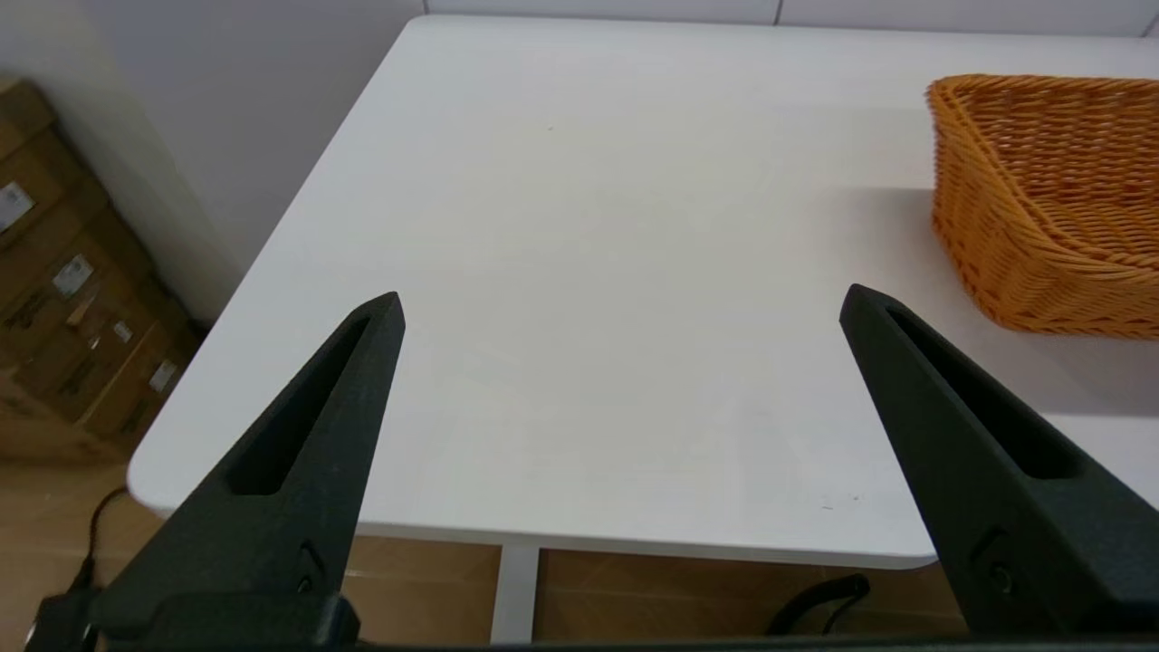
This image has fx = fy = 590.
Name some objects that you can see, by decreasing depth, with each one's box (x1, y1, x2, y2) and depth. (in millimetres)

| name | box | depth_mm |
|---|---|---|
| cardboard box | [82, 324, 188, 454] | 1102 |
| cardboard box | [14, 272, 151, 421] | 984 |
| cardboard box | [0, 208, 151, 367] | 980 |
| cardboard box | [0, 177, 108, 312] | 876 |
| cardboard box | [0, 129, 83, 233] | 873 |
| brown wicker basket | [928, 75, 1159, 339] | 440 |

